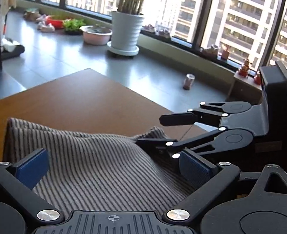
Is the spot at x=5, y=40 farther from the camera than the spot at x=243, y=181? Return a boolean.
=> True
How much extra depth does the spot at x=127, y=120 have over the spot at x=280, y=131?
=> 0.5 feet.
distance from camera to the potted plant at x=127, y=33?
=> 6.2 feet.
Given 3 feet, is the spot at x=152, y=73 nearer the camera than that? Return a boolean.
=> False
From the camera, how far is the spot at x=226, y=11?
=> 5.7 feet.
Range to the spot at x=160, y=46?
=> 6.9 feet.
